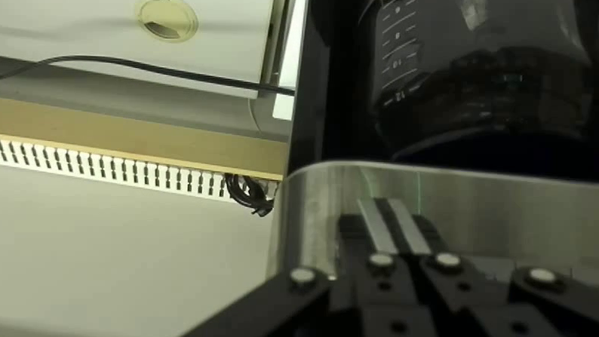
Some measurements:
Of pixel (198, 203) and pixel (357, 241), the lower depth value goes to pixel (357, 241).
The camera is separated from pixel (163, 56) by sixty-nine centimetres.
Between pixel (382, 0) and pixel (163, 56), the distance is forty-five centimetres.
